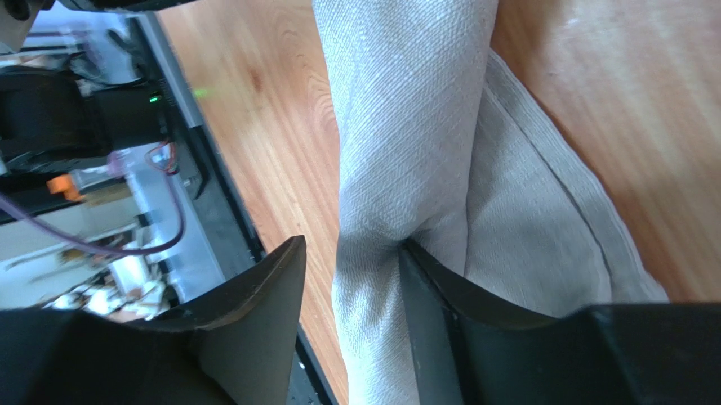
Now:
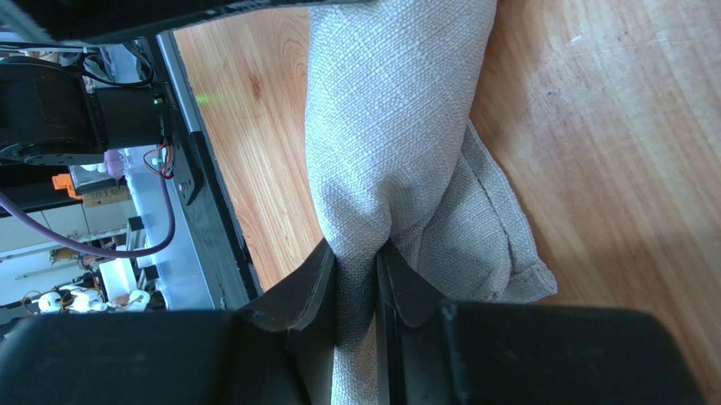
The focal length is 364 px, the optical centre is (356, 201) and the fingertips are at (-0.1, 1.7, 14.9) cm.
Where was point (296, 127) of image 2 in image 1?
[300, 118]
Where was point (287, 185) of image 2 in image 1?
[295, 174]
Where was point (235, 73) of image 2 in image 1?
[233, 66]
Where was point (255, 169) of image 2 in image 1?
[262, 160]
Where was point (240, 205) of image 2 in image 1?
[249, 196]
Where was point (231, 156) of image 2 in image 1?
[236, 148]
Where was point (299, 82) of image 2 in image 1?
[300, 74]
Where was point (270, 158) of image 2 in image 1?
[276, 149]
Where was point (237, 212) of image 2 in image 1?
[247, 203]
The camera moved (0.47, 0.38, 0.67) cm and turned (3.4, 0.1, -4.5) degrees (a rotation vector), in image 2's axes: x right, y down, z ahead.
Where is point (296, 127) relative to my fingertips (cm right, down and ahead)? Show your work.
Match in image 1: (300, 118)
Lens distortion: small
With the camera's turn undone = (300, 118) rotated by (-3.4, -0.1, 4.5) degrees = (306, 136)
Disparity in x = 306 - 296 = 10 px
Pixels from centre = 306 - 356 = -50 px
Depth = (focal length * move right - pixels from centre * move ahead) / disparity = (364 * 0.47 - (-50) * 0.67) / 10 = (171.08 - (-33.5)) / 10 = 204.58 / 10 = 20.5 cm
Right of the camera = (x - centre x) * depth / focal length = (296 - 356) * 20.5 / 364 = -3.4 cm
Down from the camera = (y - centre y) * depth / focal length = (127 - 201) * 20.5 / 364 = -4.2 cm
Offset = (right, down, depth) - fingertips = (-3.4, -4.2, 20.5) - (-0.1, 1.7, 14.9) = (-3.3, -5.9, 5.6) cm
Is that point where the fingertips would close? no
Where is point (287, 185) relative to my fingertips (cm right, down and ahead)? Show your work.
Match in image 1: (295, 174)
Lens distortion: small
With the camera's turn undone = (295, 174) rotated by (-3.4, -0.1, 4.5) degrees = (296, 191)
Disparity in x = 296 - 287 = 9 px, too small to triangulate
Depth by eye ~ 23.0 cm
Right of the camera = (x - centre x) * depth / focal length = (287 - 356) * 23.0 / 364 = -4.4 cm
Down from the camera = (y - centre y) * depth / focal length = (185 - 201) * 23.0 / 364 = -1.0 cm
Offset = (right, down, depth) - fingertips = (-4.4, -1.0, 23.0) - (-0.1, 1.7, 14.9) = (-4.3, -2.7, 8.1) cm
Is that point where the fingertips would close? no
